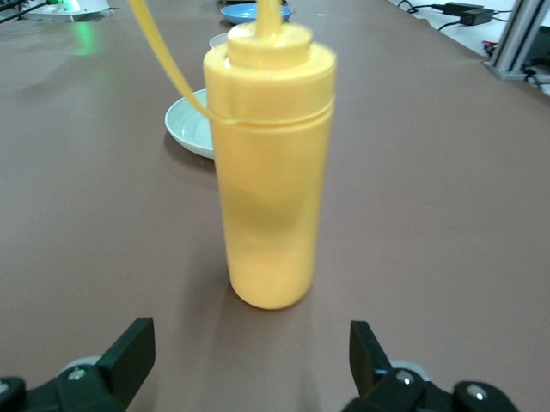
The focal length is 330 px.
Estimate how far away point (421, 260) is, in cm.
27.3
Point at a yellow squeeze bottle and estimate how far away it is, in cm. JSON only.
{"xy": [270, 77], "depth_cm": 13.1}
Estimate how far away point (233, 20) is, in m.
0.875
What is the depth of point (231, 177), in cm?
16.7
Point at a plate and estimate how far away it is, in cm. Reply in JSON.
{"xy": [187, 126], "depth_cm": 42.3}
